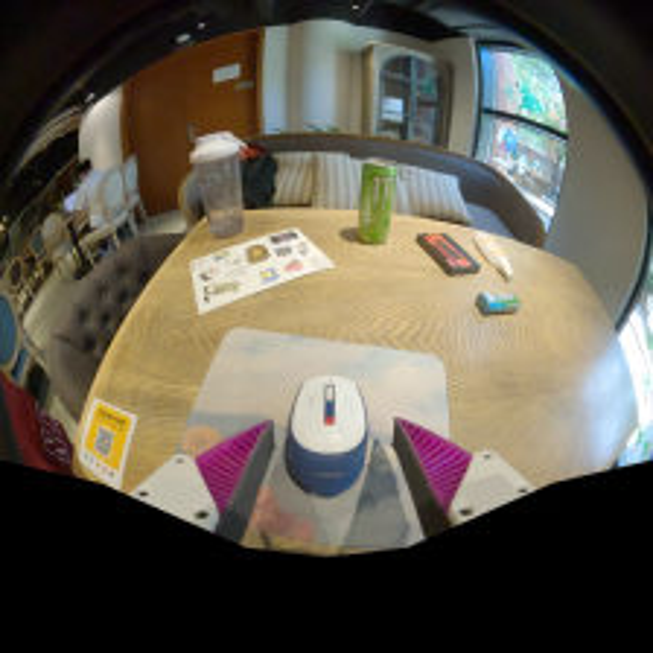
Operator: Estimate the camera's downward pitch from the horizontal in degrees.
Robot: 49 deg
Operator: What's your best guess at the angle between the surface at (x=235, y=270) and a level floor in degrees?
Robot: 1 deg
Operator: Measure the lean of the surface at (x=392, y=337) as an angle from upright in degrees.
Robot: 90 deg
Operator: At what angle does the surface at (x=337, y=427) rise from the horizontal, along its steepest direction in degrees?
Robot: 8 deg
